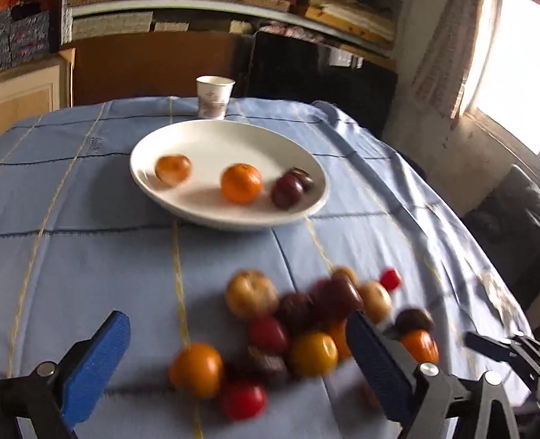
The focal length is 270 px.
### How far from the spot at pixel [395, 289] is the spot at pixel [423, 407]?
A) 18 in
B) 10 in
B

### Depth to the spot at pixel [154, 231], please.
A) 14 in
B) 10 in
B

### What is the distance between the camera and the spot at pixel [366, 247]?
A) 37 in
B) 13 in
C) 22 in
D) 65 in
B

